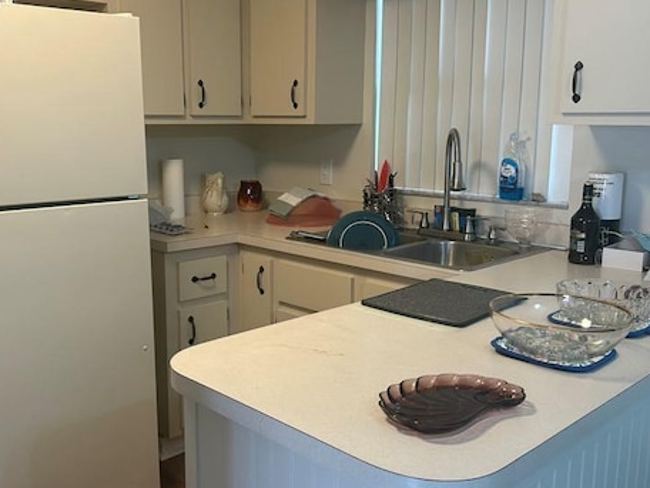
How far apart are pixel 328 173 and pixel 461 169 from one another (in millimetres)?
776

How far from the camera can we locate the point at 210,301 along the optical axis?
2837 mm

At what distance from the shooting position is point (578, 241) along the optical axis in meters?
2.20

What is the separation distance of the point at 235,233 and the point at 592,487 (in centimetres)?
187

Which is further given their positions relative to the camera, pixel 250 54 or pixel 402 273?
pixel 250 54

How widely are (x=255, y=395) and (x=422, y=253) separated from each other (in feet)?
5.36

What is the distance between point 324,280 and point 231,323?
0.57 meters

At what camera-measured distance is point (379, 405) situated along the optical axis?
1121 mm

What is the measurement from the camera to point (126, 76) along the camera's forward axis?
6.85ft

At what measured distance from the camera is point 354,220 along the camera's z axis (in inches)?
104

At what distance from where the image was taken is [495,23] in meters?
2.66

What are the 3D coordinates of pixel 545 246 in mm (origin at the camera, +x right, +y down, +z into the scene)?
(782, 8, 2553)

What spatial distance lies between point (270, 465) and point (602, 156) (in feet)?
5.44

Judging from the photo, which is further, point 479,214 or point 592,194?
point 479,214

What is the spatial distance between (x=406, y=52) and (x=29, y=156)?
1669 millimetres

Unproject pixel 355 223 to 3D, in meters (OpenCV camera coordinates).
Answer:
(0.11, -0.08, 2.63)

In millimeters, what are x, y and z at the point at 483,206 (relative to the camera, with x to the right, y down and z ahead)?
(612, -146, 2756)

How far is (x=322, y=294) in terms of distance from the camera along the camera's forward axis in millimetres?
2601

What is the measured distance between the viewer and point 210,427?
51.7 inches

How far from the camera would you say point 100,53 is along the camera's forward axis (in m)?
2.02

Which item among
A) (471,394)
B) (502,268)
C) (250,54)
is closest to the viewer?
(471,394)

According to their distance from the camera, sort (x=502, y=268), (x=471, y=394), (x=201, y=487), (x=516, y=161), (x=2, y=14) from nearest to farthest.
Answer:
(x=471, y=394) < (x=201, y=487) < (x=2, y=14) < (x=502, y=268) < (x=516, y=161)

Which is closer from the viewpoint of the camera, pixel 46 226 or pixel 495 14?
pixel 46 226
